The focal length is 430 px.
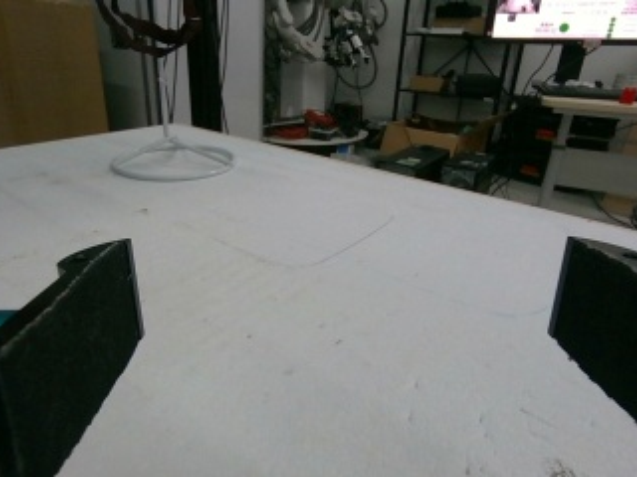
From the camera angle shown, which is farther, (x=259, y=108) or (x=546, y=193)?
(x=259, y=108)

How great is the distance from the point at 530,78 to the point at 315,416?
3033 millimetres

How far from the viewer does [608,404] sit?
18.8cm

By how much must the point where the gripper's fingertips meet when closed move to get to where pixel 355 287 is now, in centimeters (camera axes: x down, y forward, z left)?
(2.3, 15.1, -1.9)

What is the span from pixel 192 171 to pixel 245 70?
2.12 metres

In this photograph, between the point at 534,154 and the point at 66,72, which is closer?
the point at 66,72

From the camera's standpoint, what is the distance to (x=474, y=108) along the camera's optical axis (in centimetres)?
295.2

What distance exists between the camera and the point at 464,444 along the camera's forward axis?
16.5 centimetres

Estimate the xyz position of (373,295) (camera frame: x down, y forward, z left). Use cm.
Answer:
(3.3, 25.7, -3.2)

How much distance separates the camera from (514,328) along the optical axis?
233 mm

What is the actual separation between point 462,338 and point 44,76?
1.93 m

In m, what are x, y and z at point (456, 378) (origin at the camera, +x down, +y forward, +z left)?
(0.063, 0.197, -0.062)

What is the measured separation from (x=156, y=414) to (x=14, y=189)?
1.090 feet

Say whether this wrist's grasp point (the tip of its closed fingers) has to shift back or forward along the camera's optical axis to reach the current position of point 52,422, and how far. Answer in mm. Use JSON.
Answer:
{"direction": "back", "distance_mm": 55}

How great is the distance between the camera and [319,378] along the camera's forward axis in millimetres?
192

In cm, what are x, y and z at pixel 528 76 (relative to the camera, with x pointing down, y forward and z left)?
(-100.0, 271.0, -129.0)

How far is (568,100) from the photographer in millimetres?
1230

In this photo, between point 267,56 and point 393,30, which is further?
point 393,30

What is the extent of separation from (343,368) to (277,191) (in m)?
0.25

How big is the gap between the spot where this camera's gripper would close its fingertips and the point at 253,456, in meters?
0.09

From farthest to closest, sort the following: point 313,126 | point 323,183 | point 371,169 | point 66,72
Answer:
point 313,126, point 66,72, point 371,169, point 323,183

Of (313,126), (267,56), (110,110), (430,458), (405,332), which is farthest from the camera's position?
(313,126)

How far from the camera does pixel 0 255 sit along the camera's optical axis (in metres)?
0.28

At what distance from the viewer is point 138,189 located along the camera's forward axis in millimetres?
404

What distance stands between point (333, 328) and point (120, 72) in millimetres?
2182

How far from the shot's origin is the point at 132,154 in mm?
504

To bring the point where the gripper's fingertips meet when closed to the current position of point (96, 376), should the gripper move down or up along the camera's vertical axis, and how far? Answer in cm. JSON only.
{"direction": "down", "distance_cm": 1.7}
